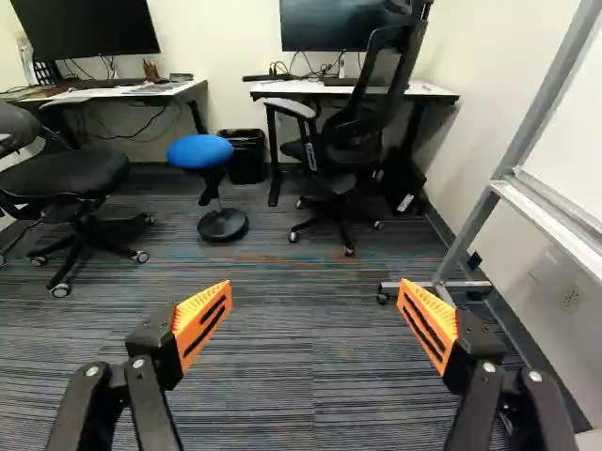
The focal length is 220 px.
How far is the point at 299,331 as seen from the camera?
1013 mm

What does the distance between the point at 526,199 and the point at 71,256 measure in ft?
6.581

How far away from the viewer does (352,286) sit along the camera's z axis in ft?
3.952

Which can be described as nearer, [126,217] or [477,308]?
[477,308]

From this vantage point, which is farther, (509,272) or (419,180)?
(419,180)

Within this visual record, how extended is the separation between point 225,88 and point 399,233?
171.6 centimetres

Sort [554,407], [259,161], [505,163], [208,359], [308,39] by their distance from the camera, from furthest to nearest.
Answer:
[259,161]
[308,39]
[208,359]
[505,163]
[554,407]

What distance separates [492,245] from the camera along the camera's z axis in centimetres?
110.5

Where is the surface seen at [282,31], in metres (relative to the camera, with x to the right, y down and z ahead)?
(-0.157, -1.203, 1.309)

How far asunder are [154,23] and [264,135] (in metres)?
0.981

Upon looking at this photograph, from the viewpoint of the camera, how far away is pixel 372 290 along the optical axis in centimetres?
118.3

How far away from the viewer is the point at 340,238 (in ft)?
4.893

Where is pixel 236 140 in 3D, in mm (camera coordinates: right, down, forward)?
(-591, -771, 1818)

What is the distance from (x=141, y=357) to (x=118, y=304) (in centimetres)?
134.4

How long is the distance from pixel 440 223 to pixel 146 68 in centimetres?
232.0

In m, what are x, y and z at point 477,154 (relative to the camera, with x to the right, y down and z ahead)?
(0.919, -0.441, 1.215)

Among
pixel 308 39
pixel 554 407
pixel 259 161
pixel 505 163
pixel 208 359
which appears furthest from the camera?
pixel 259 161

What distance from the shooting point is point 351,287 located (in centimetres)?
119.5

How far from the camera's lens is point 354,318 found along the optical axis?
3.493 ft

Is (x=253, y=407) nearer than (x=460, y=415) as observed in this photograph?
No

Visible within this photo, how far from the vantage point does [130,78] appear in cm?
162.4

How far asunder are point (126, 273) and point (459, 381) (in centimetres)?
157.8

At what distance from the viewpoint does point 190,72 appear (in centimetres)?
166.3
